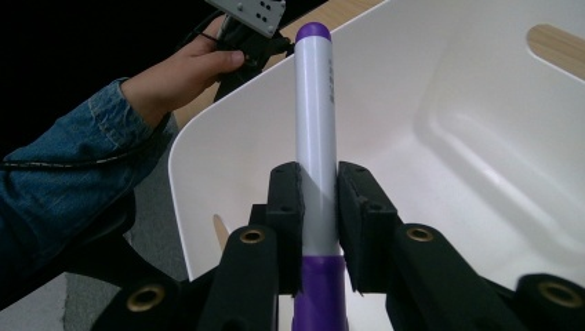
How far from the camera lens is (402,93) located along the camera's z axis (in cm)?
26.6

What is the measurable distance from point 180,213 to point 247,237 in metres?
0.11

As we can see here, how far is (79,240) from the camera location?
1.172 ft

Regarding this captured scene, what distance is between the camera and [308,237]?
91 millimetres

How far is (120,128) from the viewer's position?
0.33m

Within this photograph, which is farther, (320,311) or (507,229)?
(507,229)

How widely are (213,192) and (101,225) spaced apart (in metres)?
0.23

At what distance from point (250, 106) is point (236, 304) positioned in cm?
17.2

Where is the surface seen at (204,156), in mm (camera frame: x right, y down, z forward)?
(-61, -6, 212)

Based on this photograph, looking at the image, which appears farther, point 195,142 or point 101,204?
point 101,204

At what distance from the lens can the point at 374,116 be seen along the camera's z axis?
27.3 cm

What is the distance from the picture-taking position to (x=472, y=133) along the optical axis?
0.27m

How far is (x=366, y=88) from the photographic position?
9.72 inches

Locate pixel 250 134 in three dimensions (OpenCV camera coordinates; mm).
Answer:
(-31, -23, 226)

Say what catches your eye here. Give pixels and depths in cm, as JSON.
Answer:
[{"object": "marker", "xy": [315, 104], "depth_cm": 10.4}]

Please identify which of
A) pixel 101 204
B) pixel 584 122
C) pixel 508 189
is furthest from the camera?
pixel 101 204

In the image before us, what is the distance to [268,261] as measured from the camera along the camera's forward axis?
60 mm

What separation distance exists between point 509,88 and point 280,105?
0.593ft
